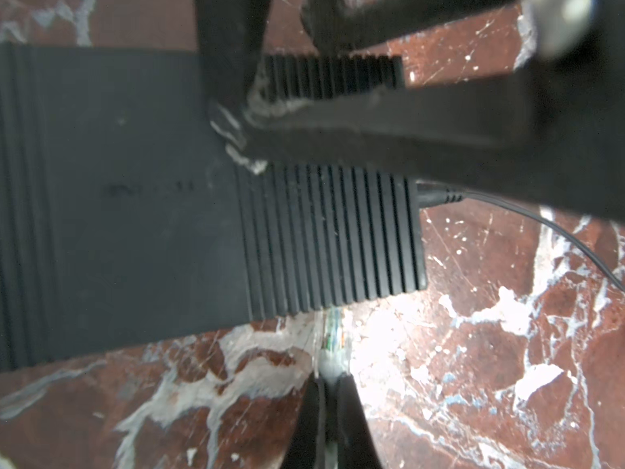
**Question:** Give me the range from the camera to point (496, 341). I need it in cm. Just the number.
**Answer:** 11.4

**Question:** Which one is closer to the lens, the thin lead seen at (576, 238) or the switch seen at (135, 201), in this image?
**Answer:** switch

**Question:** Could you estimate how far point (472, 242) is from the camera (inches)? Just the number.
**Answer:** 4.4

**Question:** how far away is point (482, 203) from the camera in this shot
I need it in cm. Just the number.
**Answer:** 11.4

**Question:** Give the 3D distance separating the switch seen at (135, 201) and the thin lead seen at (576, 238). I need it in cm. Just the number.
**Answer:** 18.0

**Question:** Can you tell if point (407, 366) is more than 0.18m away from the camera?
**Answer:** no

